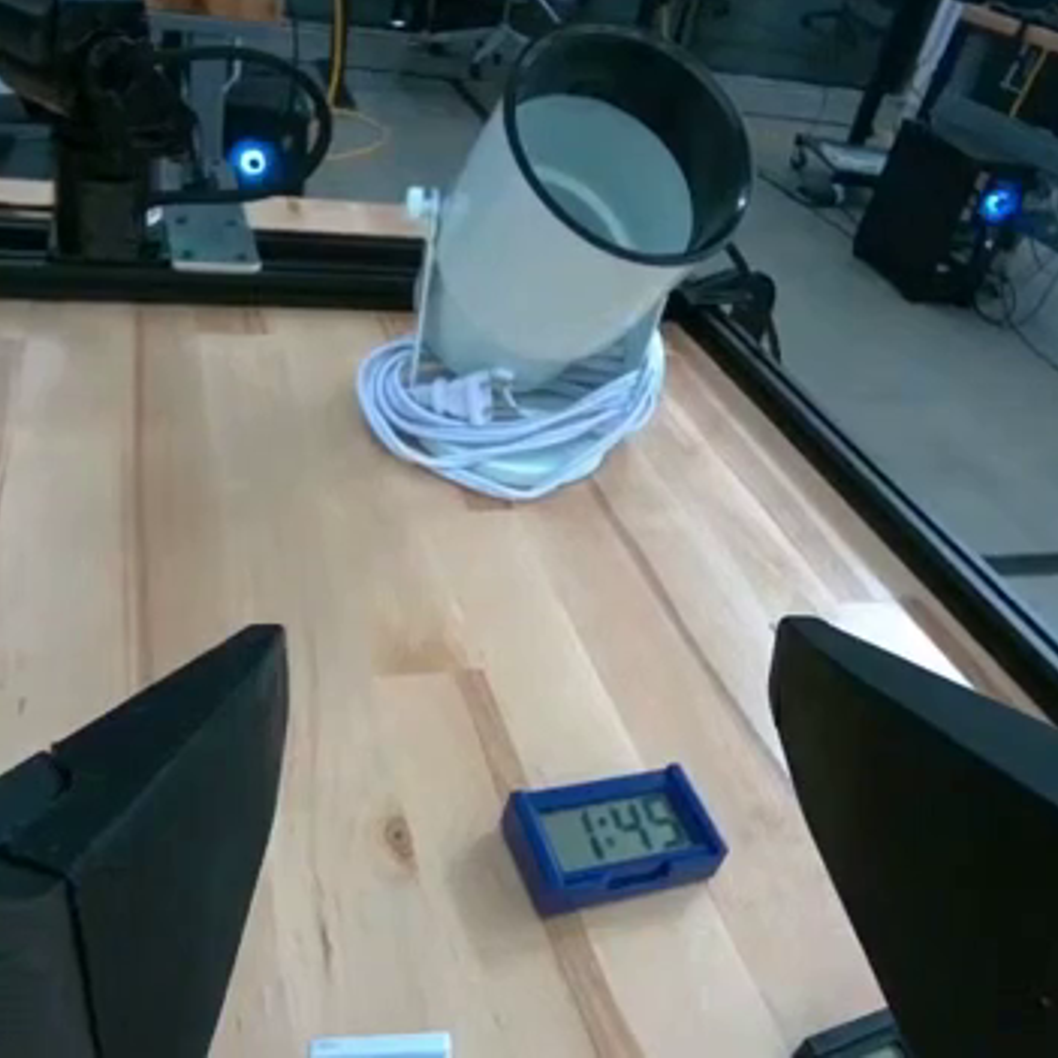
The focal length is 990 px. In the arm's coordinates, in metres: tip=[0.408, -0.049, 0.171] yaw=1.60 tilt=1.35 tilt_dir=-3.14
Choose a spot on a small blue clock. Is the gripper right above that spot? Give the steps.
Small blue clock: at (616, 836)
Where the gripper would land: below the image
Offset right in the image: about 0.058 m
Offset up in the image: about 0.118 m
Image right, in the arm's axes = (cos(yaw), sin(yaw)) = (cos(1.60), sin(1.60)) = (-0.029, 1.000)
Image up, in the arm's axes = (-sin(yaw), cos(yaw)) = (-1.000, -0.029)
Move = offset right * image right + offset up * image up = 0.058 * (-0.029, 1.000) + 0.118 * (-1.000, -0.029) = (-0.120, 0.055) m
Goal = tip + move = (0.408, -0.049) + (-0.120, 0.055) = (0.288, 0.006) m
Length of the move = sqrt((-0.120)^2 + 0.055^2) = 0.132 m
Lined up (within 0.02 m)? 0.132 >= 0.02, so no
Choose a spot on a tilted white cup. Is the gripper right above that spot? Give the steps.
Tilted white cup: at (580, 230)
Where the gripper would land: below the image
Offset right in the image: about 0.037 m
Offset up in the image: about 0.280 m
Image right, in the arm's axes = (cos(yaw), sin(yaw)) = (cos(1.60), sin(1.60)) = (-0.029, 1.000)
Image up, in the arm's axes = (-sin(yaw), cos(yaw)) = (-1.000, -0.029)
Move = offset right * image right + offset up * image up = 0.037 * (-0.029, 1.000) + 0.280 * (-1.000, -0.029) = (-0.281, 0.029) m
Goal = tip + move = (0.408, -0.049) + (-0.281, 0.029) = (0.127, -0.020) m
Length of the move = sqrt((-0.281)^2 + 0.029^2) = 0.282 m
Lined up (within 0.02 m)? 0.282 >= 0.02, so no
